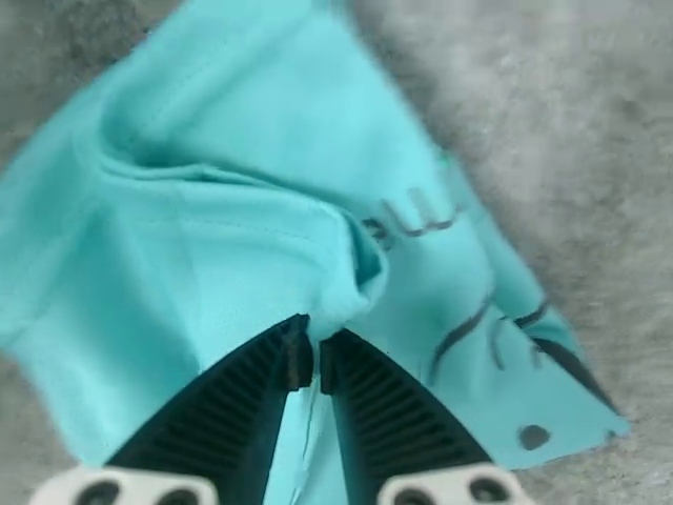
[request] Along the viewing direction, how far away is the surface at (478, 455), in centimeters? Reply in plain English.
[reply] From the lens, the surface at (478, 455) is about 8.2 centimeters away.
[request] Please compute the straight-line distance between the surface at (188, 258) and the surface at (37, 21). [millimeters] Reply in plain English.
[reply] Measured in 3D, the distance from the surface at (188, 258) to the surface at (37, 21) is 74 millimeters.
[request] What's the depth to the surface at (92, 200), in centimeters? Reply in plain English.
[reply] The range from the camera to the surface at (92, 200) is 13.2 centimeters.
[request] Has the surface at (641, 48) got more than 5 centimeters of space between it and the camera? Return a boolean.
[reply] true
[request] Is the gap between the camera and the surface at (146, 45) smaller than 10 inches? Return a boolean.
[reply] true
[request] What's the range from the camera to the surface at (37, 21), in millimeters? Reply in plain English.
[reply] In this image, the depth of the surface at (37, 21) is roughly 125 millimeters.
